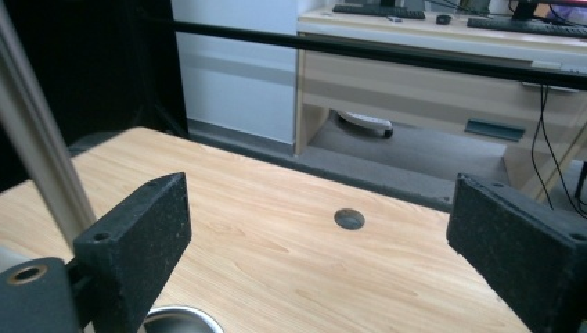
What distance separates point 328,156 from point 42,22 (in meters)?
1.514

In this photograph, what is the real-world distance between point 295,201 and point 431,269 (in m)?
0.229

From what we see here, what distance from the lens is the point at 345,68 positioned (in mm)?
1412

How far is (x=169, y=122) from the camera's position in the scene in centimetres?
156.9

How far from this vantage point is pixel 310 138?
6.258 feet

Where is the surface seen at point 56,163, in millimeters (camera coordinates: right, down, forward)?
(-116, -2, 147)

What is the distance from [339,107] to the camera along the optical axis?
1520 mm

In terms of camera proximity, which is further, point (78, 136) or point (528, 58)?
point (78, 136)

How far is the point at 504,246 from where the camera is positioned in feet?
0.239

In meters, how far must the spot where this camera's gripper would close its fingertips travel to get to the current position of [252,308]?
0.299

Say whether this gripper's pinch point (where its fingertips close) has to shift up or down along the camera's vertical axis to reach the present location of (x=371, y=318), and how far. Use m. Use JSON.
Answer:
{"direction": "down", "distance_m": 0.172}

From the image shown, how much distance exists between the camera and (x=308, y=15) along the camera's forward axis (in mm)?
1355

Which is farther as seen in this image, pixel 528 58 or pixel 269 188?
pixel 528 58

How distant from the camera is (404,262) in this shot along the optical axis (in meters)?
0.420

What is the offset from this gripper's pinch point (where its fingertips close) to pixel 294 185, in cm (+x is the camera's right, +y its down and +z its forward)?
(-0.7, 2.8, 44.3)

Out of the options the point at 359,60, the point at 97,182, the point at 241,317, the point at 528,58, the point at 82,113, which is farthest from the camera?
the point at 82,113

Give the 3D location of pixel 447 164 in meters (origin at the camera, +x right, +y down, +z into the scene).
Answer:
(0.913, -0.010, 1.768)

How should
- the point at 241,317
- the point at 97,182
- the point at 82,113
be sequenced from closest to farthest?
1. the point at 241,317
2. the point at 97,182
3. the point at 82,113

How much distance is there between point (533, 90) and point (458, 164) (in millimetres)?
664

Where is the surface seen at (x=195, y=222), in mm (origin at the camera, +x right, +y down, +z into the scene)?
(-151, 88, 468)

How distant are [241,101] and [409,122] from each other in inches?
35.02

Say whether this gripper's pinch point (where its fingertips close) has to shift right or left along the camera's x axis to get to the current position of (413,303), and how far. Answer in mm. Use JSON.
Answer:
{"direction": "right", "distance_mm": 140}

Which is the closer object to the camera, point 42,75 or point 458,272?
point 458,272

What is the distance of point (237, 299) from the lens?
0.365 metres

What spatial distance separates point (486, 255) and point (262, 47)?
1534 millimetres

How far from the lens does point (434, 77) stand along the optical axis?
1.287 m

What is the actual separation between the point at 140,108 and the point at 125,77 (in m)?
0.224
